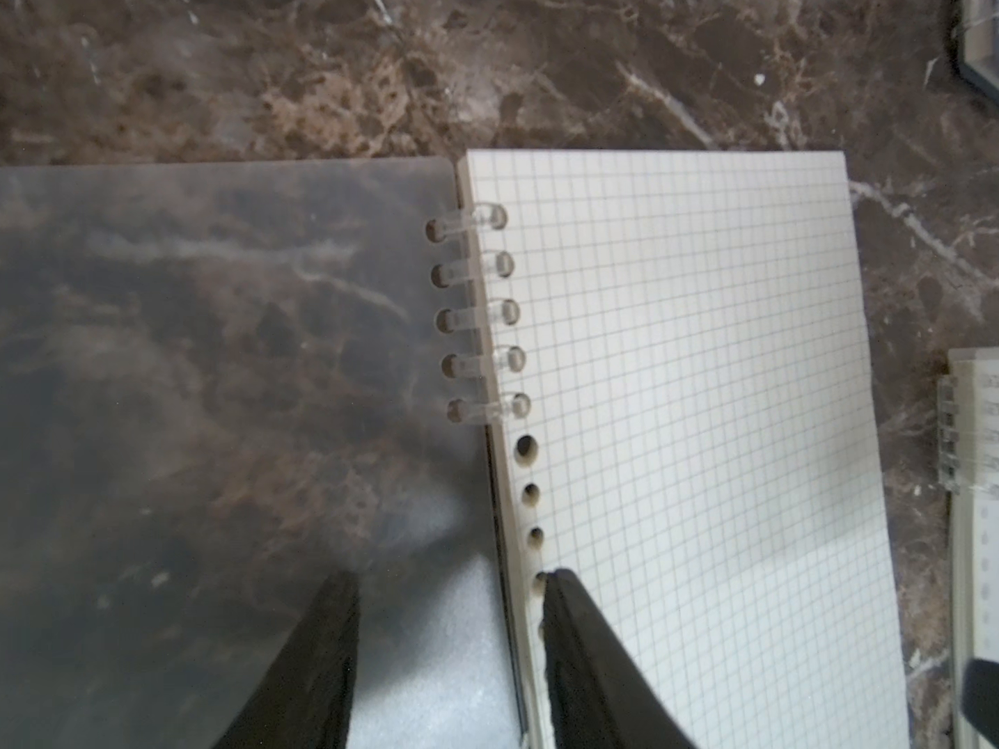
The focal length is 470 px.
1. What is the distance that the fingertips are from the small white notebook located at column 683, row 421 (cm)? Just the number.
7.9
